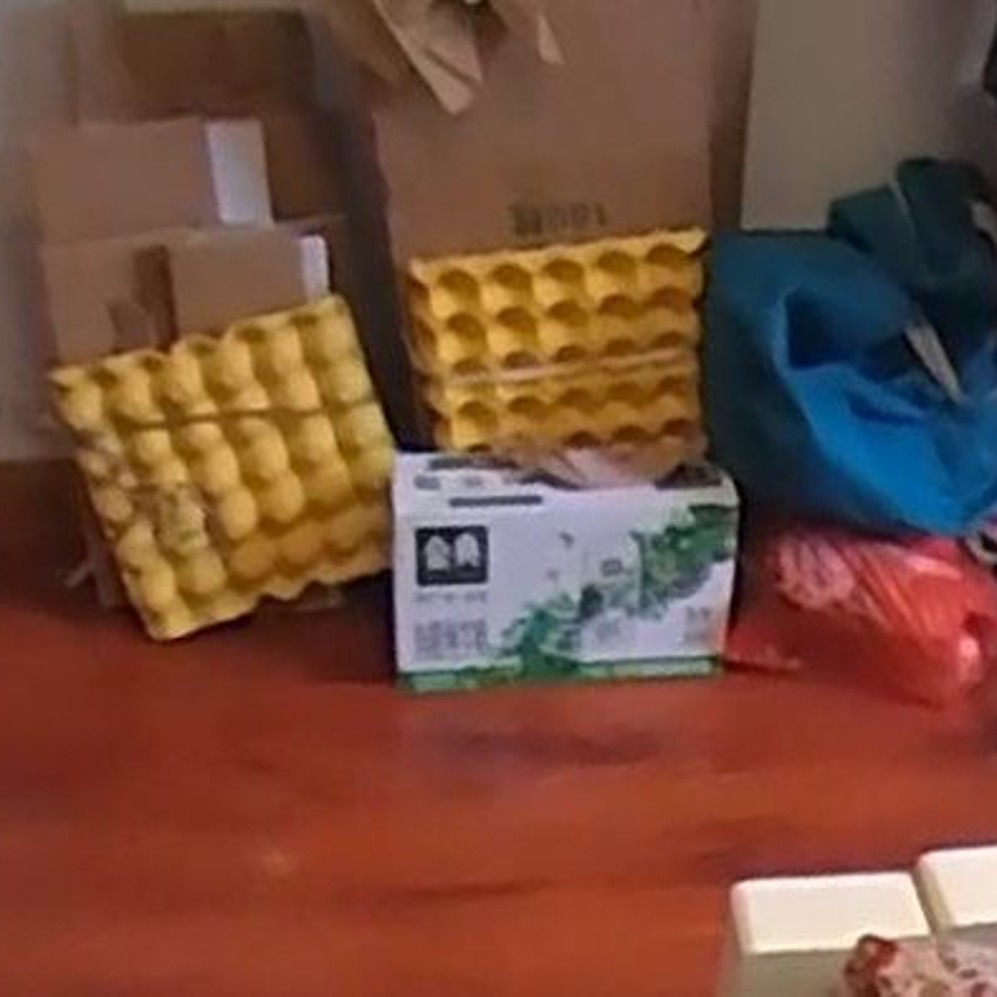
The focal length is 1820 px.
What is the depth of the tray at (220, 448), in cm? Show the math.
Endpoints: (92, 510), (384, 414)
Physical size ≈ 30.0 cm
Size in pixels = √((384 − 92)² + (510 − 414)²) = 307 px
Depth = focal length × physical size ÷ size in pixels = 1820 × 30.0 ÷ 307 = 177.9 cm
